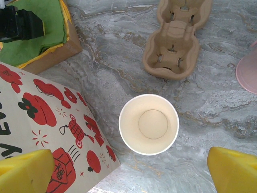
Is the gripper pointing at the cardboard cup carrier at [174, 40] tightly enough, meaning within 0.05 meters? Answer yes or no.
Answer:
No.
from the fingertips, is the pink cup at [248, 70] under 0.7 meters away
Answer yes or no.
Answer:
Yes.
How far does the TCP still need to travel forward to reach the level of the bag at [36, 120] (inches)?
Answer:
Approximately 3.5 inches.
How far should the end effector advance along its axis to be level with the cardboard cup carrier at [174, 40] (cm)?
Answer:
Approximately 28.2 centimeters.
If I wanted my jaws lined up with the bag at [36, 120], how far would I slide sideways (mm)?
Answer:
112 millimeters left.
